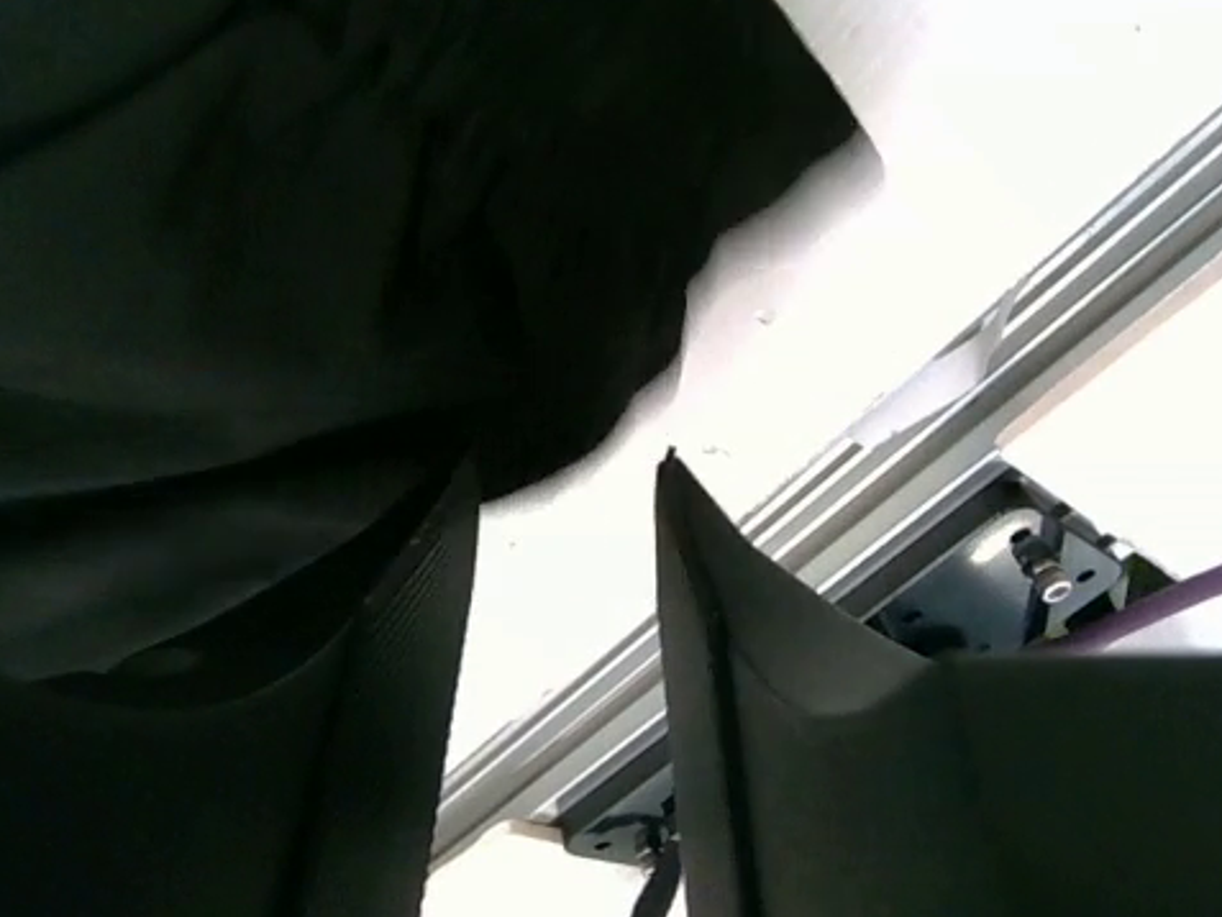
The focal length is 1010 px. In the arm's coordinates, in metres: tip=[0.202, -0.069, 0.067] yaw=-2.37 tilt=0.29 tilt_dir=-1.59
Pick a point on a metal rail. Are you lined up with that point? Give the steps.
Metal rail: pixel (841, 523)
Spot straight below the gripper: (518, 299)
Gap right in the picture ~ 0.094 m
Gap up in the picture ~ -0.113 m
Picture right, in the arm's axes = (cos(yaw), sin(yaw)) = (cos(-2.37), sin(-2.37)) = (-0.717, -0.697)
Picture up, in the arm's axes = (-sin(yaw), cos(yaw)) = (0.697, -0.717)
Move = gap right * picture right + gap up * picture up = 0.094 * (-0.717, -0.697) + (-0.113) * (0.697, -0.717) = (-0.146, 0.016) m
New position = tip + move = (0.202, -0.069) + (-0.146, 0.016) = (0.056, -0.053) m
Distance to move = sqrt((-0.146)**2 + 0.016**2) = 0.147 m
Lined up (within 0.02 m)? 0.147 >= 0.02, so no
